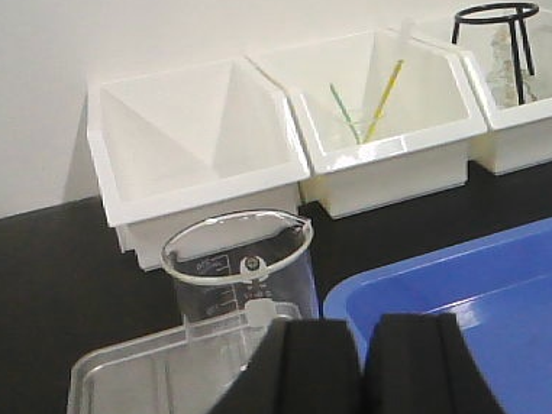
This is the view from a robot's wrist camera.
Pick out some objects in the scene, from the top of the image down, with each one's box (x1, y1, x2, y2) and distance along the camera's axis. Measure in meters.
1. white plastic bin: [251, 30, 485, 217], 0.587 m
2. white plastic bin: [87, 58, 309, 269], 0.738 m
3. clear round container: [161, 210, 319, 363], 0.381 m

